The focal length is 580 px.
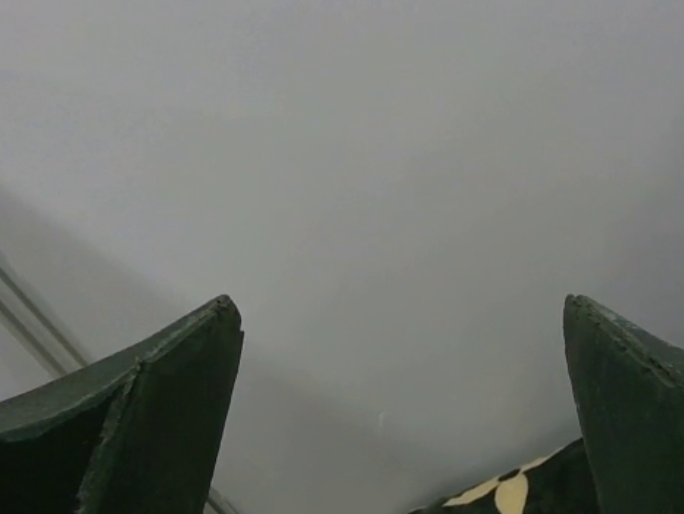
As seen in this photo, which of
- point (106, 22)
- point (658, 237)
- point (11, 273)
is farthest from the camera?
point (11, 273)

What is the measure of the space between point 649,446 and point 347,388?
0.616m

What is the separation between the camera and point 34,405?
0.086m

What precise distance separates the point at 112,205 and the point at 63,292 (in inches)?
5.00

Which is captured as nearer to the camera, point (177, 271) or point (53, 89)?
point (53, 89)

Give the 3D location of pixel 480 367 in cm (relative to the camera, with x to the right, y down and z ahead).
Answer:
(16.3, 12.9, 66.8)

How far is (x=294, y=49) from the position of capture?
1.728ft

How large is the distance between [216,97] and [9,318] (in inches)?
13.81

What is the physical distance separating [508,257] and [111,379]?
550 mm

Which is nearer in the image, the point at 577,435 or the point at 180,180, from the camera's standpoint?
the point at 180,180

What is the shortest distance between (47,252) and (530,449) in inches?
24.02

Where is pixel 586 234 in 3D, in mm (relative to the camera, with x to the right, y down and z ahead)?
(257, -23, 584)

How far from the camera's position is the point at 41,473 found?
2.88 inches

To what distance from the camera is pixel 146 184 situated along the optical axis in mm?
599

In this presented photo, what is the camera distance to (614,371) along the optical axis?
108 mm

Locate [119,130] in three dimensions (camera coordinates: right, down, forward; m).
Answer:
(-0.215, -0.124, 0.576)

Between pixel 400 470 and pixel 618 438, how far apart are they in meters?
0.684

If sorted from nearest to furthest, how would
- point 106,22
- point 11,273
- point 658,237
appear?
point 106,22 → point 658,237 → point 11,273

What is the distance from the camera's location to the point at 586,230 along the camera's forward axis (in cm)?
58.2

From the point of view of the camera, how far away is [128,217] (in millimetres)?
617

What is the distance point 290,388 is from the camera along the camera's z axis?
27.56 inches

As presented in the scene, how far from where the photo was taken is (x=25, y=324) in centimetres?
67.5

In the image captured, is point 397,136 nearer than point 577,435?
Yes
